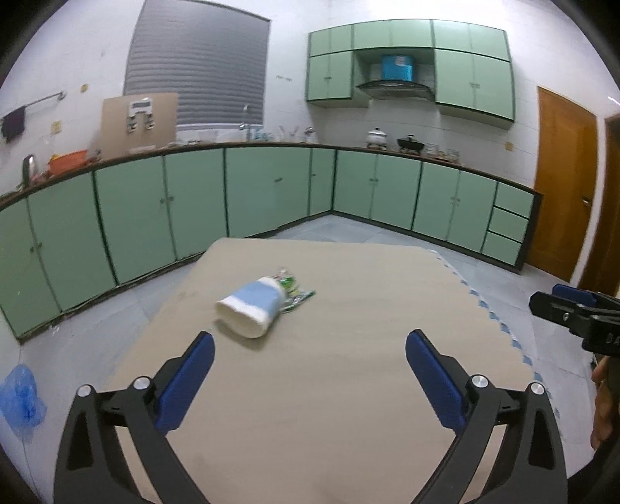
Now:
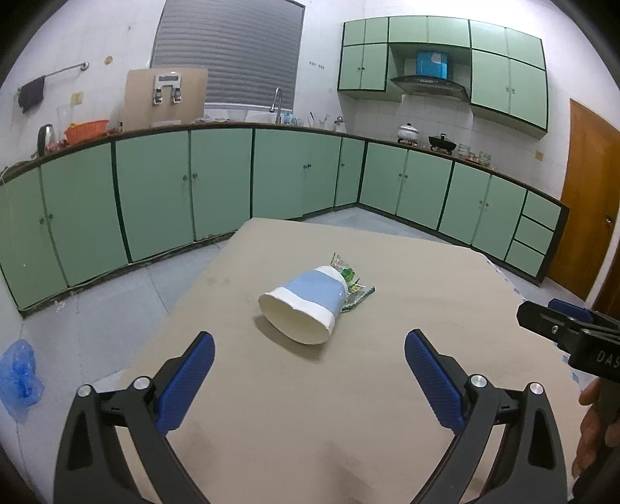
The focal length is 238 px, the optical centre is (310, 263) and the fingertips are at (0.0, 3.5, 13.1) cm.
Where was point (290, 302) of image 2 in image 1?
[236, 306]
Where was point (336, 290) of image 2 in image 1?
[272, 295]
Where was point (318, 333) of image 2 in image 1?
[256, 328]
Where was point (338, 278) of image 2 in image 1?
[275, 286]
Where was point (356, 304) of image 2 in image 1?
[296, 306]
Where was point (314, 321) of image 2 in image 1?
[251, 319]
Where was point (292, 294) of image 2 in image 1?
[237, 300]
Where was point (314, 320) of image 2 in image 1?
[251, 319]
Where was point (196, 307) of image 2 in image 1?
[170, 318]
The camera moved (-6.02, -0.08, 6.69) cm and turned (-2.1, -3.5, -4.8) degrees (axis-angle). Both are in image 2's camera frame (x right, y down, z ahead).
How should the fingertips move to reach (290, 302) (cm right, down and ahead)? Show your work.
Match in image 1: (236, 306)
Lens distortion: too large to triangulate
Estimated depth ≈ 21.5 cm
Right of the camera = (x − centre x) × depth ÷ focal length = (290 − 310) × 21.5 ÷ 238 = -1.8 cm
Down from the camera = (y − centre y) × depth ÷ focal length = (302 − 263) × 21.5 ÷ 238 = 3.5 cm
Offset = (right, down, depth) − fingertips = (-1.8, 3.5, 21.5) − (0.0, 3.5, 13.1) = (-1.8, 0.0, 8.4) cm
If I closed now, would that point be between the fingertips? no
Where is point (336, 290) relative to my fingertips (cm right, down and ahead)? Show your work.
Match in image 1: (272, 295)
Lens distortion: small
Without the rotation = (272, 295) rotated by (2.1, 3.5, 4.8) degrees = (285, 283)
Disparity in x = 285 − 336 = -51 px
Pixels from centre = 285 − 310 = -25 px
Depth = (focal length × move right − pixels from centre × move ahead) ÷ disparity = (238 × (-6.02) − (-25) × 6.69) ÷ (-51) = (-1432.76 − (-167.25)) ÷ (-51) = -1265.51 ÷ (-51) = 24.8 cm
Right of the camera = (x − centre x) × depth ÷ focal length = (336 − 310) × 24.8 ÷ 238 = 2.7 cm
Down from the camera = (y − centre y) × depth ÷ focal length = (290 − 263) × 24.8 ÷ 238 = 2.8 cm
Offset = (right, down, depth) − fingertips = (2.7, 2.8, 24.8) − (0.0, 3.5, 13.1) = (2.7, -0.7, 11.7) cm
If I closed now, would that point be between the fingertips? no
